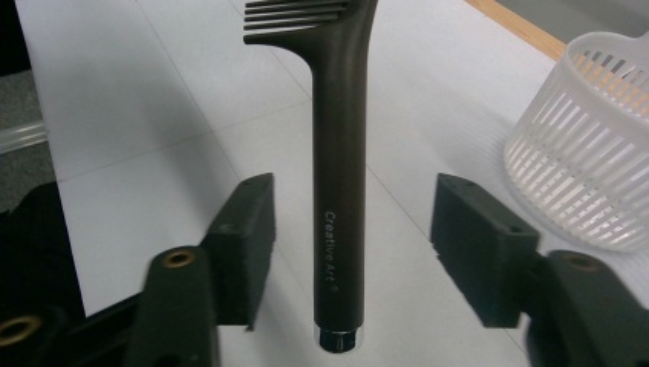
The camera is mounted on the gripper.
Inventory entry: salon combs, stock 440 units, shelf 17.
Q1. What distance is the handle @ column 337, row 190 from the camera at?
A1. About 3.3 inches from the camera.

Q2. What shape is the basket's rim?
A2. Round

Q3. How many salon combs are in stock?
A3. There are 440 units of salon combs in stock.

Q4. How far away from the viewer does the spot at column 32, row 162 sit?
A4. Maybe 39.4 inches.

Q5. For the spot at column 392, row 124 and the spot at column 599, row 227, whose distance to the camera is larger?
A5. The spot at column 392, row 124 is more distant.

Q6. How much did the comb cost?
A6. I can't tell the comb's price from the photo.

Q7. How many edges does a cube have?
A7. 12 edges

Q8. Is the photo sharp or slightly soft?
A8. Slightly soft

